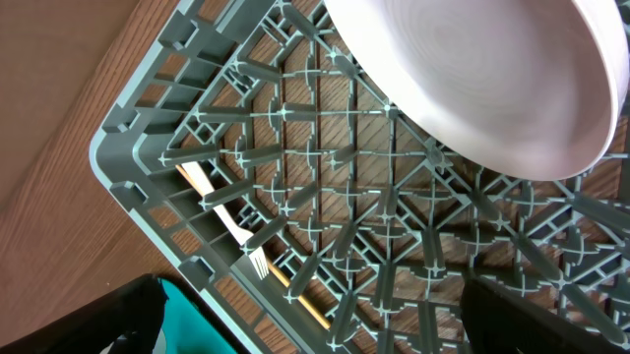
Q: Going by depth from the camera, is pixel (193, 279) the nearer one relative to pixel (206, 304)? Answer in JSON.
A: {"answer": true}
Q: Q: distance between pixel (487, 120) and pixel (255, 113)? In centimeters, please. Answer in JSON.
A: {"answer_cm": 21.8}
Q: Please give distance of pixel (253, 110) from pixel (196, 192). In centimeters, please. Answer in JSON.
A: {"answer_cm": 11.4}
